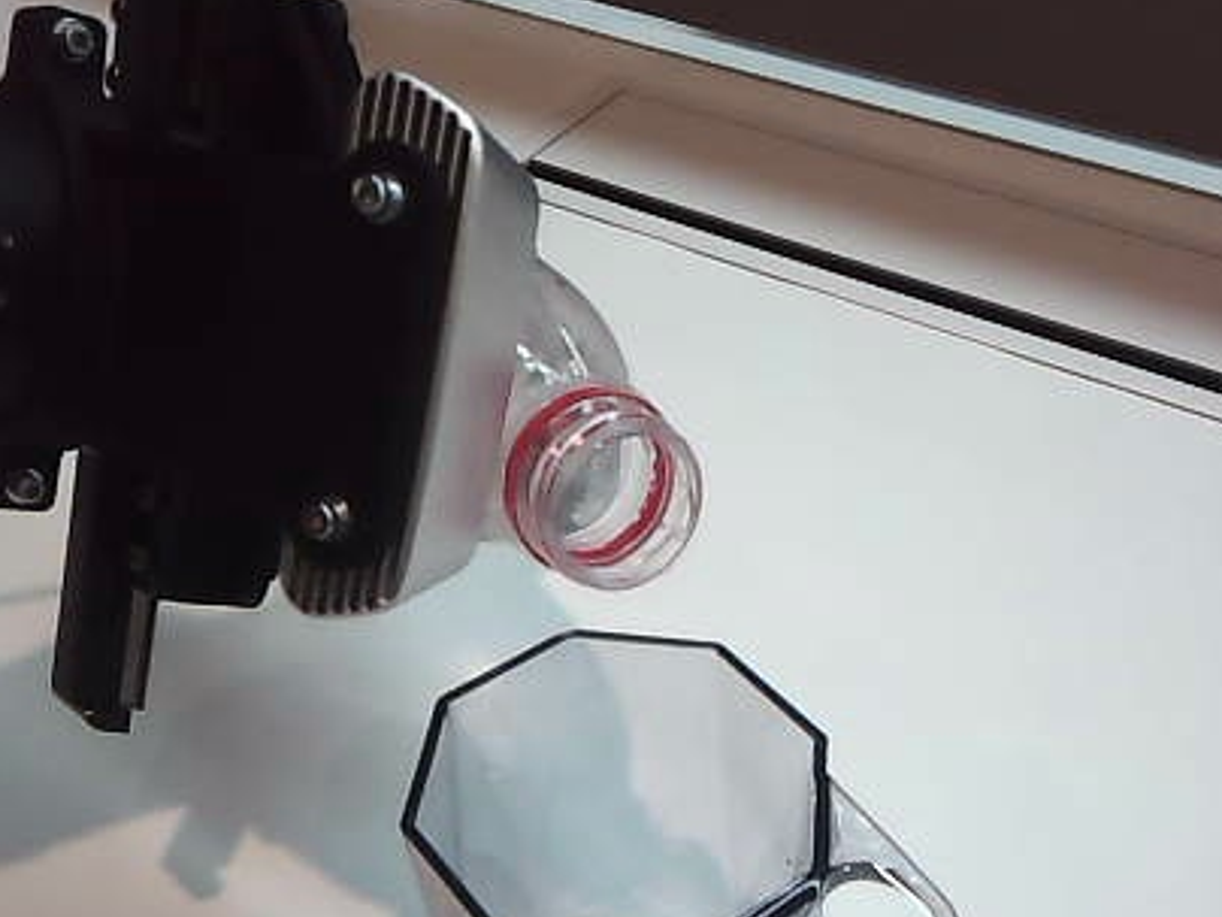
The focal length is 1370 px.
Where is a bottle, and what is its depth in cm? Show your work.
Position in the image: (603, 479)
Endpoints: (504, 482), (636, 392)
Span in pixels = √((636 - 504)² + (482 - 392)²) = 160 px
Real span ≈ 2.6 cm
Depth = focal length × real span / span in pixels = 1370 × 2.6 / 160 = 22.3 cm
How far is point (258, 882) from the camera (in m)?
0.36
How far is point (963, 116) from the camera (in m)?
0.64
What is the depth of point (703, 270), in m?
0.56
